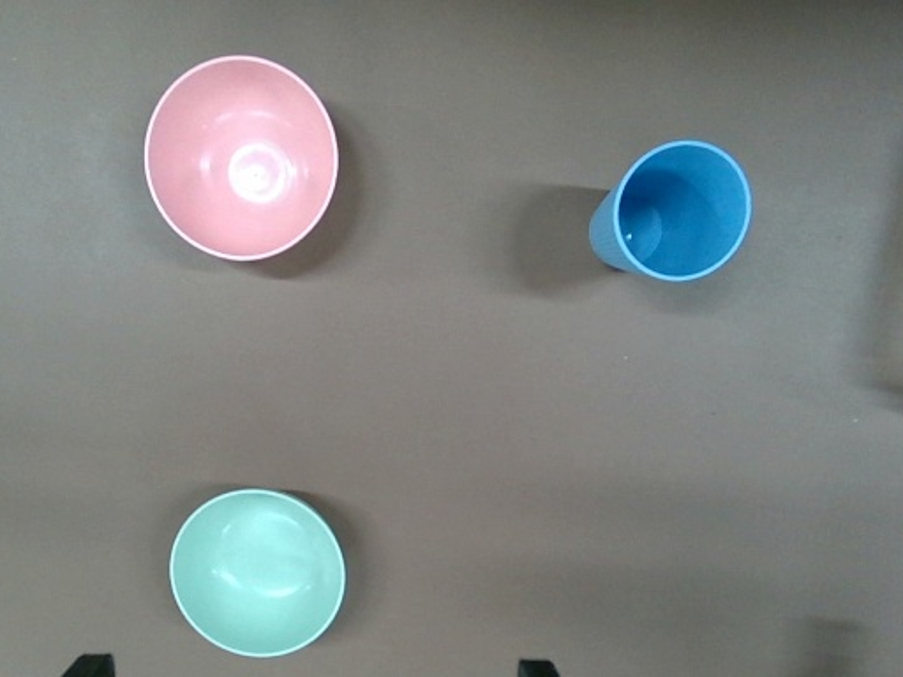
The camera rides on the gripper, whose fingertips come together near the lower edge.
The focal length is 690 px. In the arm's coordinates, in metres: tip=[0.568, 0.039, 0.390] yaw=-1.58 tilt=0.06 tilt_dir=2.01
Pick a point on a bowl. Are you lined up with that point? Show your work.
Bowl: pixel (240, 145)
Where the gripper would land: (375, 430)
Error right in the image ≈ -0.097 m
Error up in the image ≈ 0.220 m
Image right, in the arm's axes = (cos(yaw), sin(yaw)) = (cos(-1.58), sin(-1.58)) = (-0.009, -1.000)
Image up, in the arm's axes = (-sin(yaw), cos(yaw)) = (1.000, -0.009)
Move = error right × image right + error up × image up = -0.097 × (-0.009, -1.000) + 0.220 × (1.000, -0.009) = (0.221, 0.095) m
Goal = tip + move = (0.568, 0.039) + (0.221, 0.095) = (0.789, 0.134) m
Distance to move = √(0.221² + 0.095²) = 0.241 m
Lined up (within 0.02 m)? 0.241 ≥ 0.02, so no
